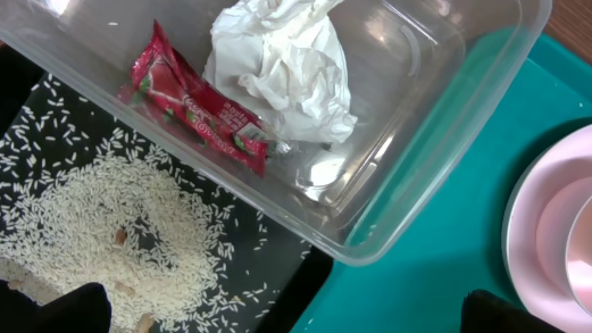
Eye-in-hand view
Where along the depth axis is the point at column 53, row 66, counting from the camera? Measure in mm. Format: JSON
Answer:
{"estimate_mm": 179}
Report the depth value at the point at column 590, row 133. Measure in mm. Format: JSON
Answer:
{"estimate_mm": 299}
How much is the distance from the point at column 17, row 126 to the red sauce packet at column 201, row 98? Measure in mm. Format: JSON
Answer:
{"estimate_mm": 147}
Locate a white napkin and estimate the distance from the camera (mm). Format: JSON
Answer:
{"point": [281, 60], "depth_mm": 254}
